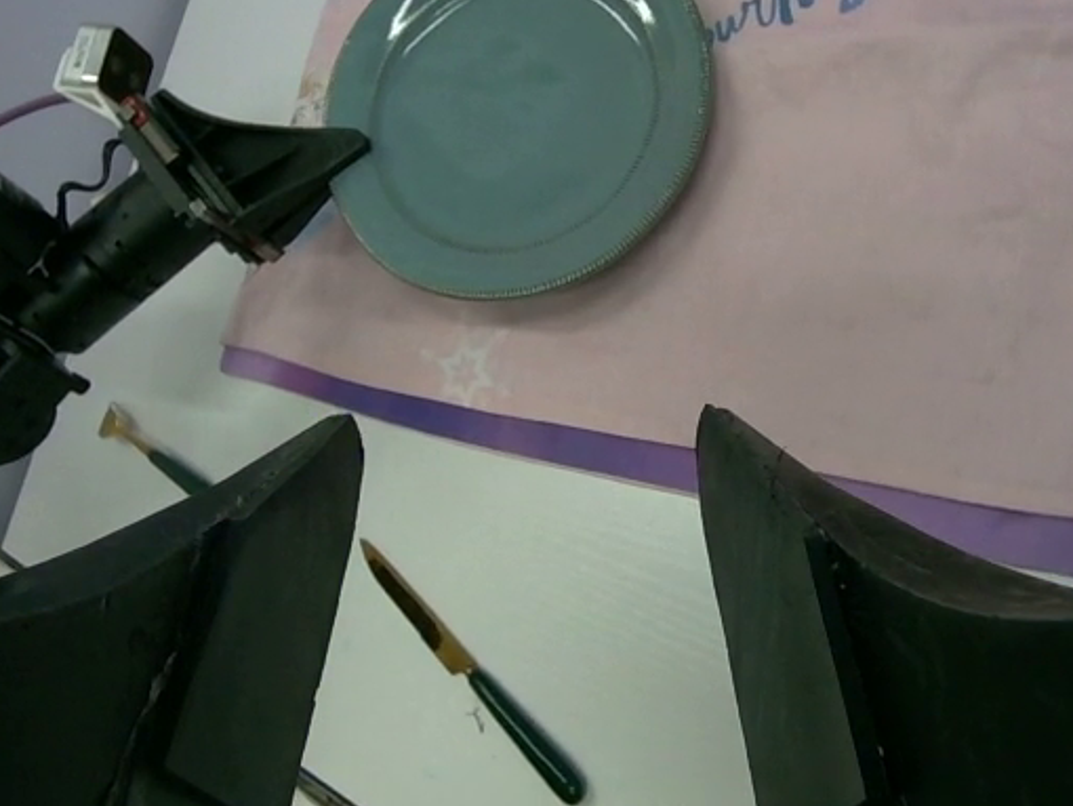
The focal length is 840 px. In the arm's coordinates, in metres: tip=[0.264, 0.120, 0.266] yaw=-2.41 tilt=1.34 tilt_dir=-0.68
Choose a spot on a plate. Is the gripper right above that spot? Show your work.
Plate: pixel (524, 102)
Where the gripper would land: (883, 561)
Gap right in the picture ~ -0.149 m
Gap up in the picture ~ 0.265 m
Picture right, in the arm's axes = (cos(yaw), sin(yaw)) = (cos(-2.41), sin(-2.41)) = (-0.744, -0.668)
Picture up, in the arm's axes = (-sin(yaw), cos(yaw)) = (0.668, -0.744)
Move = gap right * picture right + gap up * picture up = -0.149 * (-0.744, -0.668) + 0.265 * (0.668, -0.744) = (0.288, -0.098) m
New position = tip + move = (0.264, 0.120) + (0.288, -0.098) = (0.552, 0.022) m
Length of the move = sqrt(0.288**2 + (-0.098)**2) = 0.304 m
Lined up (within 0.02 m)? 0.304 >= 0.02, so no
